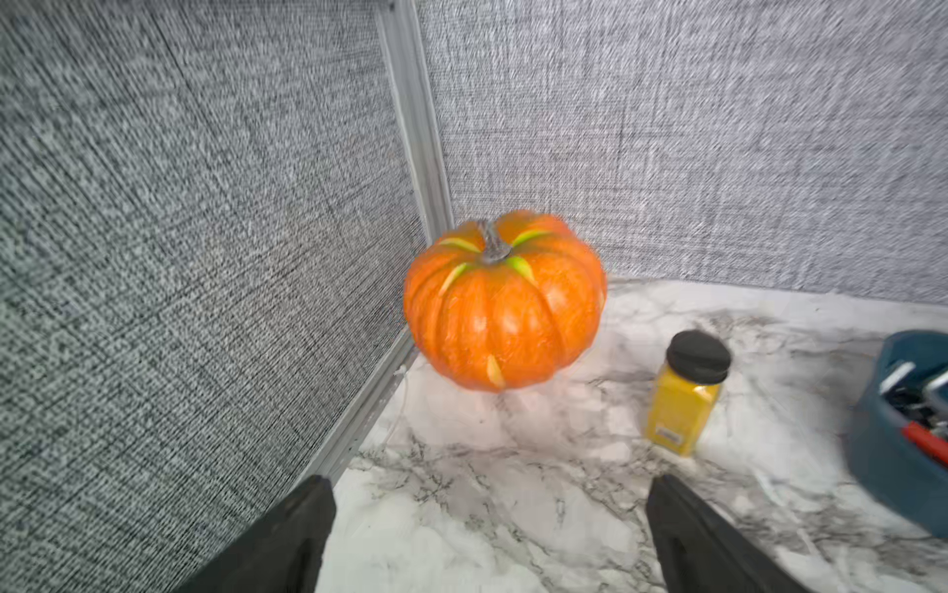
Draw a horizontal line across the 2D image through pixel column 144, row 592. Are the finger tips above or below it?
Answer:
above
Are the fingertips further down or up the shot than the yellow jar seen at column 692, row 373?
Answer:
down
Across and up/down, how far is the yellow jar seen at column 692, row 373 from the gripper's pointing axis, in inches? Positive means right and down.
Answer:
[5.9, 2.5]
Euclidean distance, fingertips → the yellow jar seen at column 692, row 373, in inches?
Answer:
8.2
